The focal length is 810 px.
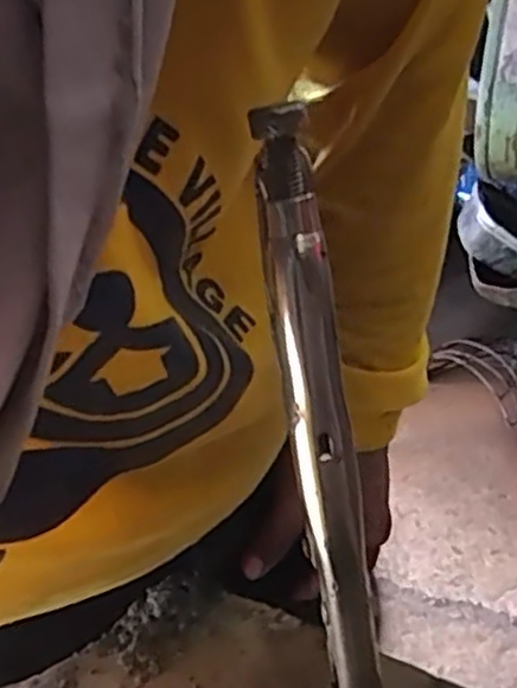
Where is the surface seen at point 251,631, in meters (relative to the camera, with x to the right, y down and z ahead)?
(-0.002, 0.104, 0.289)

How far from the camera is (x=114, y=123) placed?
0.168 metres

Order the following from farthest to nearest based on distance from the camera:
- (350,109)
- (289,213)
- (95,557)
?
(350,109), (95,557), (289,213)

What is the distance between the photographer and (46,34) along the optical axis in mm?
154

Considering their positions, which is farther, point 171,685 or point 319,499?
point 171,685

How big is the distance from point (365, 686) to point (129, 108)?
0.518 feet

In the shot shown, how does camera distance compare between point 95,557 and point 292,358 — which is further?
point 95,557

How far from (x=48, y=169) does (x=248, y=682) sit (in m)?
0.194

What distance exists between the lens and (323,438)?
0.203m

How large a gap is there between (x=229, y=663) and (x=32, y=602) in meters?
0.093

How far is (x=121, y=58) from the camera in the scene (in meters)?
0.165

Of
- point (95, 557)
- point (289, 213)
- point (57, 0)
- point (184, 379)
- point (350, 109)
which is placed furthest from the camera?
point (350, 109)

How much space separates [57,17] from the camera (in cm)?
15.5

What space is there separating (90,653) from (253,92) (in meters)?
0.200

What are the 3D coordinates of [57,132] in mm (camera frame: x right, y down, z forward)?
(-38, -40, 157)

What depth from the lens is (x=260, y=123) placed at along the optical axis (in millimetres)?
184

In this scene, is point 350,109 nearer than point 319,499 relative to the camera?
No

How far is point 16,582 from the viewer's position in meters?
0.293

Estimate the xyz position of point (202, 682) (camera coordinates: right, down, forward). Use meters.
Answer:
(-0.019, 0.117, 0.277)

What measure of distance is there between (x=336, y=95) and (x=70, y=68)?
0.742 ft

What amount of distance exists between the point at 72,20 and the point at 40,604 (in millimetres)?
250

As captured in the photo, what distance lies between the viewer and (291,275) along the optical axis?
0.194m

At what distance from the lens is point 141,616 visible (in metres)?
0.295
